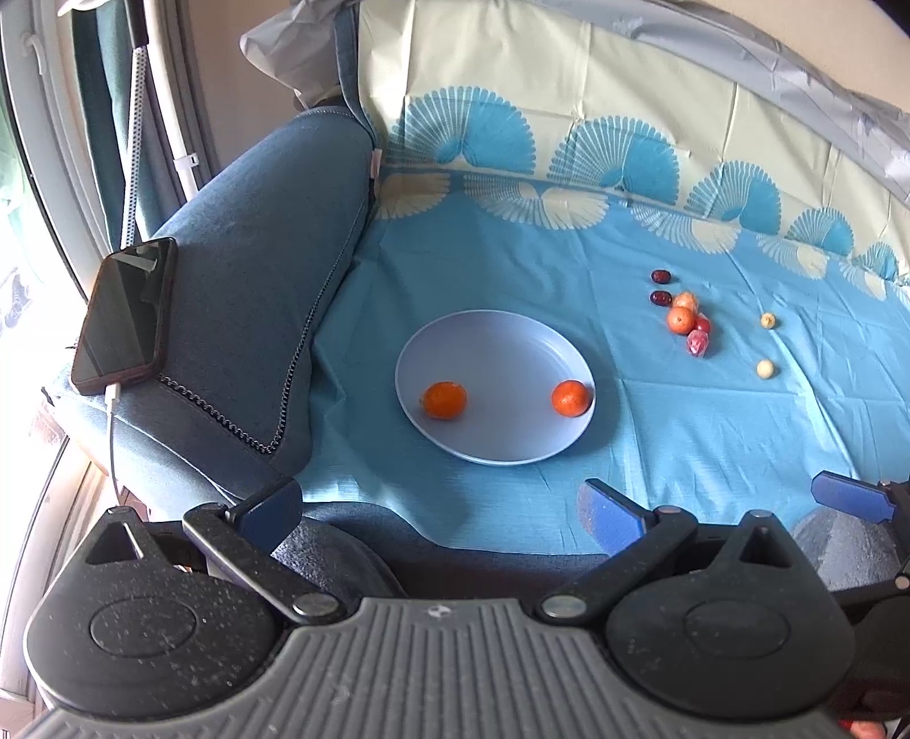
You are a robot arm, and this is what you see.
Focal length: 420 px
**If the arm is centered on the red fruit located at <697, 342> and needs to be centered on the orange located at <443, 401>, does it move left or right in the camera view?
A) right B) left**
B

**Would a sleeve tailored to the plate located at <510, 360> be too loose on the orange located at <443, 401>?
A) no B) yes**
B

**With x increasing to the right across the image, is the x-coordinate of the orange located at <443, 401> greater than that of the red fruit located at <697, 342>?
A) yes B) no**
B

